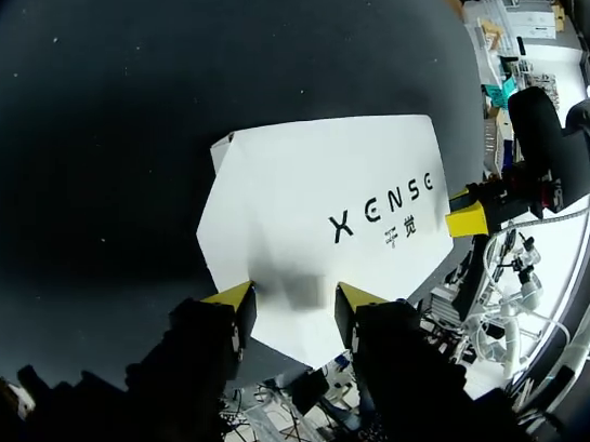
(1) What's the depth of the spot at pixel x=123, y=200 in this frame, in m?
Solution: Around 0.107 m.
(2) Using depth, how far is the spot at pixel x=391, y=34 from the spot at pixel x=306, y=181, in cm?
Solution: Around 23.2 cm.
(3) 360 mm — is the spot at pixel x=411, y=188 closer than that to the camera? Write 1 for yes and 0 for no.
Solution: 1
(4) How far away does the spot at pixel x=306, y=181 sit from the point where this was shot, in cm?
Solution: Looks like 11.3 cm.
